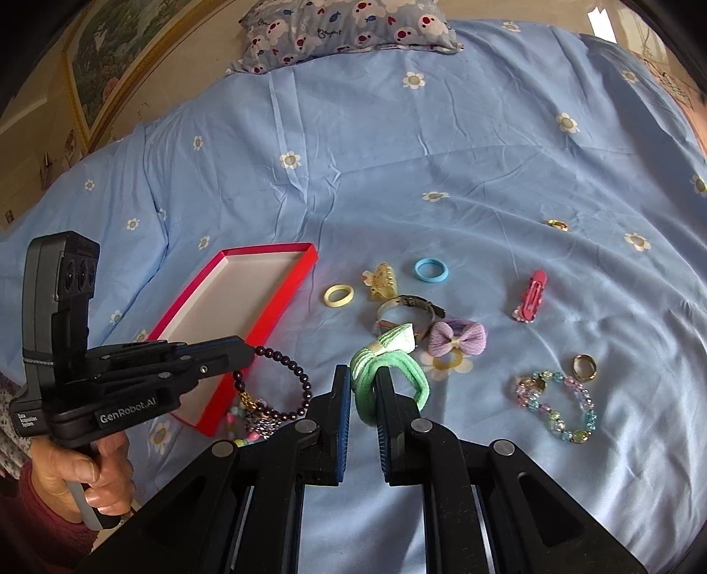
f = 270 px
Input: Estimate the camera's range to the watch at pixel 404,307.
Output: 27.6 cm.
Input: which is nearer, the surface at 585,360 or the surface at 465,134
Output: The surface at 585,360.
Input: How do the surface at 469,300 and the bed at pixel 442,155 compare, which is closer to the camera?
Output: The surface at 469,300.
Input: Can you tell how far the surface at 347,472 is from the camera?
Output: 15.9 cm.
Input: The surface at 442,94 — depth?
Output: 41.4 cm.
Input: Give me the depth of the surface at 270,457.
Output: 6.4 cm.
